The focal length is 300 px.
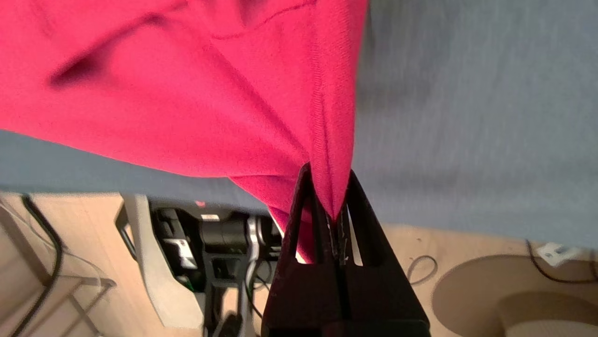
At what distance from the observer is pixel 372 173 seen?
18.0 centimetres

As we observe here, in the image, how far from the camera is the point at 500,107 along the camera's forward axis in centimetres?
14.2

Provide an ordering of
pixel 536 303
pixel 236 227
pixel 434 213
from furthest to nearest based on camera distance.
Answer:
pixel 536 303 > pixel 236 227 > pixel 434 213

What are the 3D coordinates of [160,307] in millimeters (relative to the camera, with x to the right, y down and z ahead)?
(-407, 400, 877)

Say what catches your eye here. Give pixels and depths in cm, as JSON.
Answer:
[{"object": "bed", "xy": [466, 117], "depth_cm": 14.7}, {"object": "garment", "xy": [187, 93], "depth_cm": 14.5}]

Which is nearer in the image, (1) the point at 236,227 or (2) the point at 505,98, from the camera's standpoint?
(2) the point at 505,98

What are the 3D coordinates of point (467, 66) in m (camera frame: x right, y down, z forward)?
(0.075, -0.046, 0.133)

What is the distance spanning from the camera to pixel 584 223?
0.564ft

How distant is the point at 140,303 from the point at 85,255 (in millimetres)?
322

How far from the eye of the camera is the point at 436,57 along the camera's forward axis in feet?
0.437

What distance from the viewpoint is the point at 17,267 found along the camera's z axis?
49.45 inches

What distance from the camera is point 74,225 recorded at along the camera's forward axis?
1.167m

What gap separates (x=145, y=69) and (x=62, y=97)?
54 millimetres

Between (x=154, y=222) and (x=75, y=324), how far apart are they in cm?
114.7

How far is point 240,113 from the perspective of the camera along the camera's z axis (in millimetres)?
142

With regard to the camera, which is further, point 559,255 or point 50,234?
point 50,234

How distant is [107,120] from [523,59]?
205 millimetres

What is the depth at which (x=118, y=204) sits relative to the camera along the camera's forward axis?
1069 millimetres
